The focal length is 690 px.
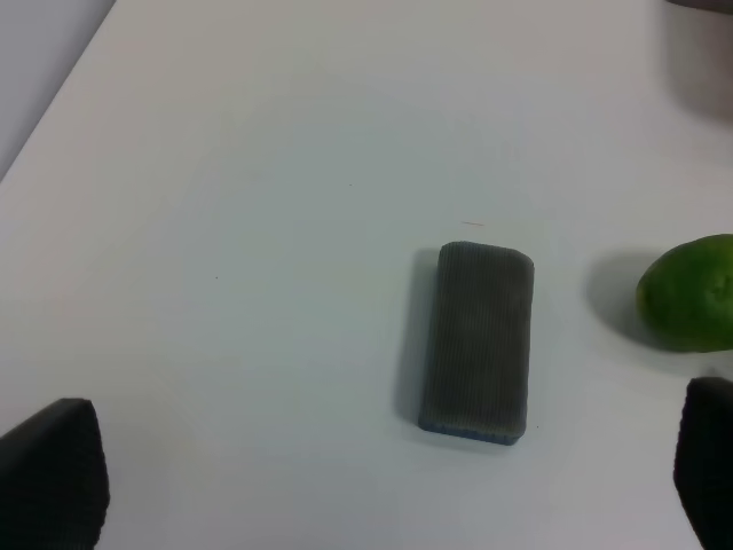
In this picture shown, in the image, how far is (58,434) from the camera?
10.6cm

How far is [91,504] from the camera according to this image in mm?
121

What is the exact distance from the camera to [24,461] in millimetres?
95

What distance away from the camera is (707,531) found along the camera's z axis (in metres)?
0.112

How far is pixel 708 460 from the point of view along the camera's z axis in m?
0.111

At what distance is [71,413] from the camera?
0.378ft

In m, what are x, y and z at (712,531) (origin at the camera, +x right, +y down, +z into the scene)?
(0.056, 0.040, 0.111)

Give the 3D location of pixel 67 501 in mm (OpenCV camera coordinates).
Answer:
(-46, 34, 107)

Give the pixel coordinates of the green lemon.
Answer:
(690,295)

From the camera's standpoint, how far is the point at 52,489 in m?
0.102

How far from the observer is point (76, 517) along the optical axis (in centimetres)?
11.2
